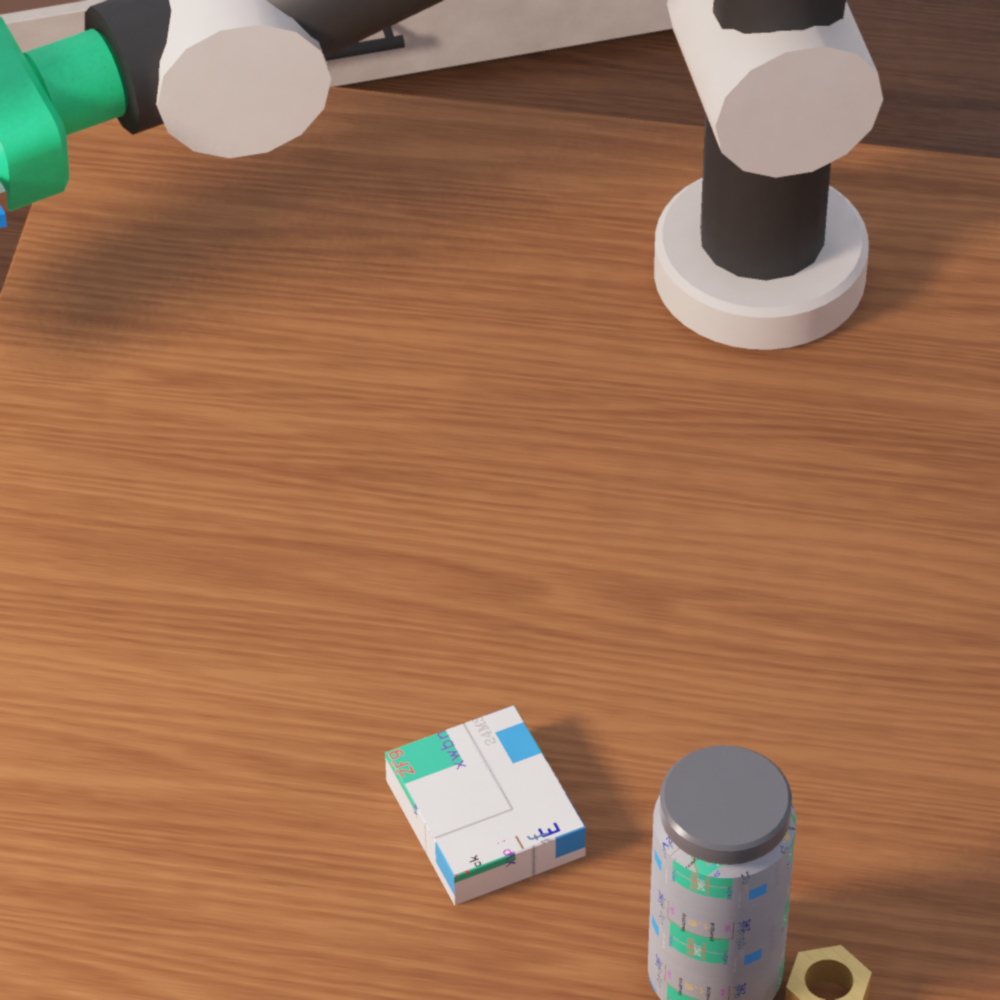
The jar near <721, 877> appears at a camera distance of 6 ft.
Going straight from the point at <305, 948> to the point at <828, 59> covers 2 ft.
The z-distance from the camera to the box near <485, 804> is 7 ft.
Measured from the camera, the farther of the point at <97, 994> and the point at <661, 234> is the point at <661, 234>.
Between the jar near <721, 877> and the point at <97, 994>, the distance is 1 ft.
